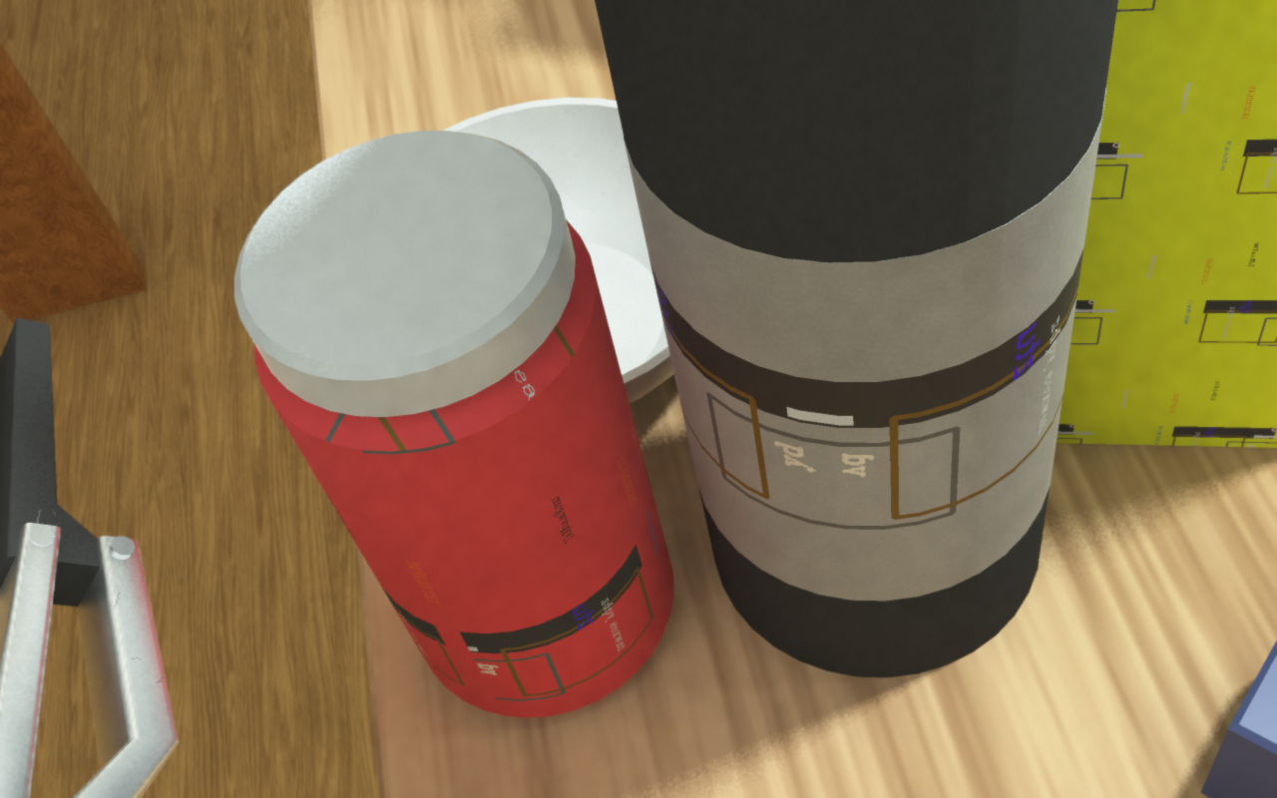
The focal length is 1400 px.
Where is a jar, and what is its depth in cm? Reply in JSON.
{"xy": [464, 412], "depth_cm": 26.1}
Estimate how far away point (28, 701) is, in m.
0.239
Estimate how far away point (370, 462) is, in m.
0.267
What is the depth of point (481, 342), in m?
0.251
